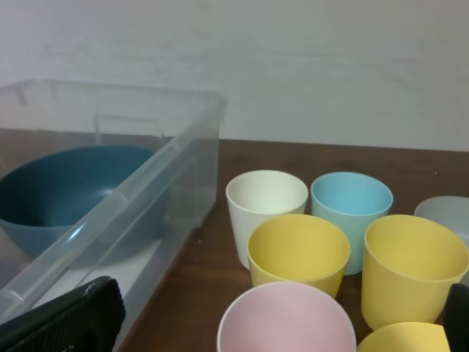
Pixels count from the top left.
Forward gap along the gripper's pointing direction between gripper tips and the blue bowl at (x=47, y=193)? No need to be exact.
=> The blue bowl at (x=47, y=193): 10 inches.
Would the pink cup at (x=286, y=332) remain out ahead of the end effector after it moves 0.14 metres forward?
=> No
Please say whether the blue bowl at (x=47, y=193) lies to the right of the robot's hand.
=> No
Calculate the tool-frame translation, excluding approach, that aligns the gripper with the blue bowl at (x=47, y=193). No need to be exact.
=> Go 10 inches to the left and 3 inches down.
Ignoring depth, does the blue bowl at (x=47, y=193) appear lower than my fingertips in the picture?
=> No.
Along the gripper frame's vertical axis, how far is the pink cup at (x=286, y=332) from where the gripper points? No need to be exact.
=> The TCP, moving up or down in gripper coordinates to center on the pink cup at (x=286, y=332), needs to go 5 inches down.
